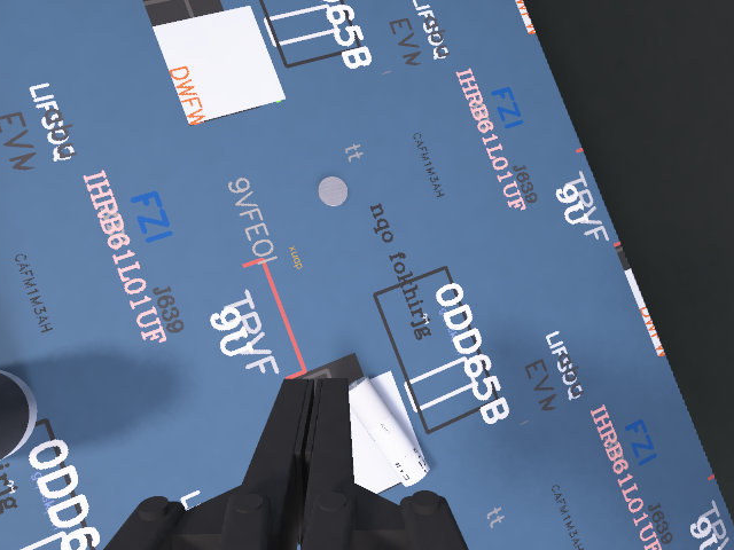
Q1. how far is it the coin at pixel [333, 191] to the battery at pixel [387, 432]
Answer in millimeters. Roughly is fine.
A1. 147

Q2. Give me the direct distance from point [338, 281] to point [489, 384]. Answer in millimeters. Roughly is fine.
A2. 115

Q3. Depth reading at the battery at pixel [387, 432] in millimeters? Roughly is fine.
A3. 353

